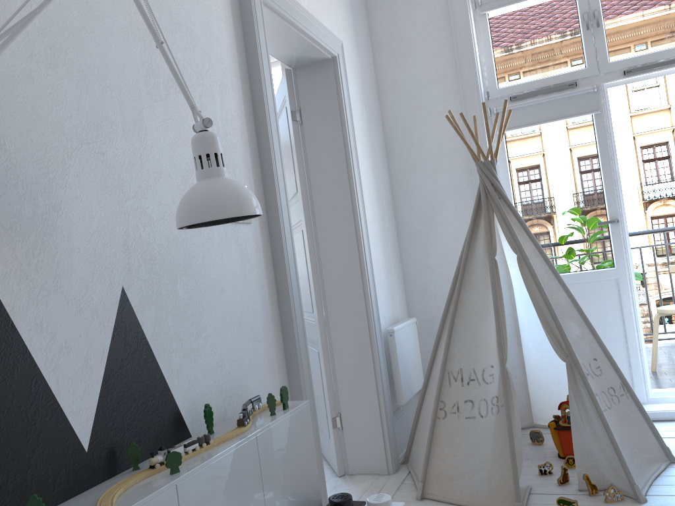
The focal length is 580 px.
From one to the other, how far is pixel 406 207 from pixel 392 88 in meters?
0.74

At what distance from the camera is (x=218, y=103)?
6.18 ft

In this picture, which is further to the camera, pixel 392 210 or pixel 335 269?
pixel 392 210

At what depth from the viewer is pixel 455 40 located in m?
3.43

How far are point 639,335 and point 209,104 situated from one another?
2.68m

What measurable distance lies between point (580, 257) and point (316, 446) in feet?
6.75

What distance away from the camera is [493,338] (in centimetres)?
256

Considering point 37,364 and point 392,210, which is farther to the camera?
point 392,210

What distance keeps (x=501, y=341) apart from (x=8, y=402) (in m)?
1.88

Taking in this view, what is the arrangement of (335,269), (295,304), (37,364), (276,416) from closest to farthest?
(37,364) < (276,416) < (295,304) < (335,269)

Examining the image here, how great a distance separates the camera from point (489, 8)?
3.49 meters

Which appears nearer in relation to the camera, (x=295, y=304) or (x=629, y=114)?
(x=295, y=304)

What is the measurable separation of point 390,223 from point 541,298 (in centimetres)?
121

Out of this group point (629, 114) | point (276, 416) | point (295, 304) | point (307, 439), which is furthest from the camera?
point (629, 114)

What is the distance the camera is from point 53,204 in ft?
4.02

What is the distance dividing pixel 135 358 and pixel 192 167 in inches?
23.6

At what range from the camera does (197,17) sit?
184cm

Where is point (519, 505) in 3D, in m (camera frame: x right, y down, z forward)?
(0.68, 0.93, 2.19)

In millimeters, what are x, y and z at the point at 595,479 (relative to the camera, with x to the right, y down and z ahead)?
(1056, 909, 2392)

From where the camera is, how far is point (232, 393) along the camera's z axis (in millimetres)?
1737

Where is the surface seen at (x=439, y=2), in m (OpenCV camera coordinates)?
(0.61, -1.53, 3.50)

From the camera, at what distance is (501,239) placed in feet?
9.26

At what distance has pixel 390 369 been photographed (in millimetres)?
3147
